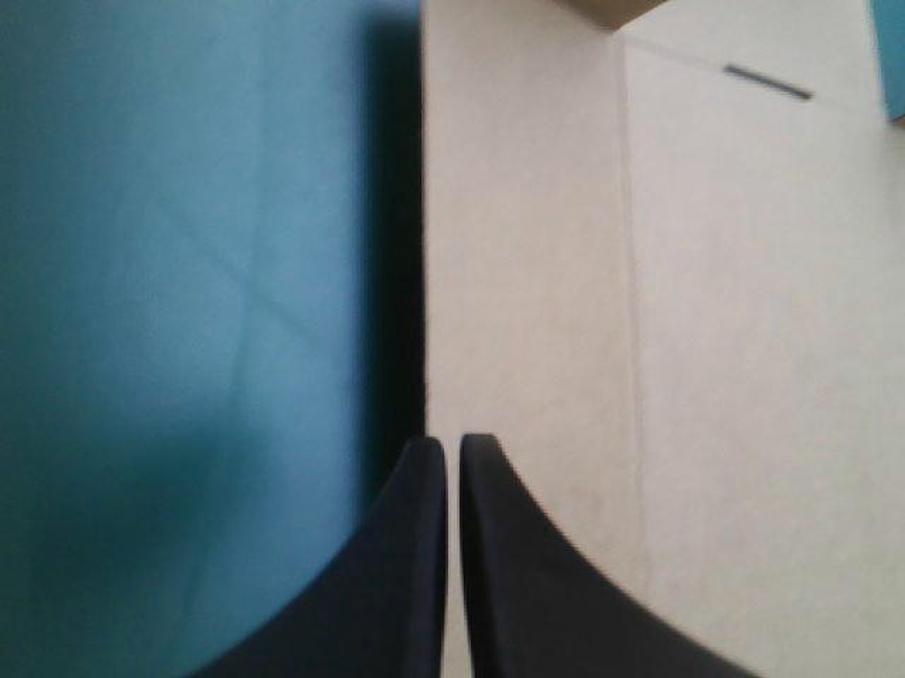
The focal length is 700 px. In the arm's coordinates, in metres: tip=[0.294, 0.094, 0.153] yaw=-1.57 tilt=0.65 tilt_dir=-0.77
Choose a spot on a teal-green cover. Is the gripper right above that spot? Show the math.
Teal-green cover: pixel (195, 175)
Where the gripper would land: (302, 441)
Offset right in the image ≈ -0.029 m
Offset up in the image ≈ 0.075 m
Image right, in the arm's axes = (cos(yaw), sin(yaw)) = (cos(-1.57), sin(-1.57)) = (0.001, -1.000)
Image up, in the arm's axes = (-sin(yaw), cos(yaw)) = (1.000, 0.001)
Move = offset right × image right + offset up × image up = -0.029 × (0.001, -1.000) + 0.075 × (1.000, 0.001) = (0.075, 0.029) m
Target = tip + move = (0.294, 0.094) + (0.075, 0.029) = (0.369, 0.123) m
Distance to move = √(0.075² + 0.029²) = 0.080 m
Lined up (within 0.02 m)? 0.080 ≥ 0.02, so no
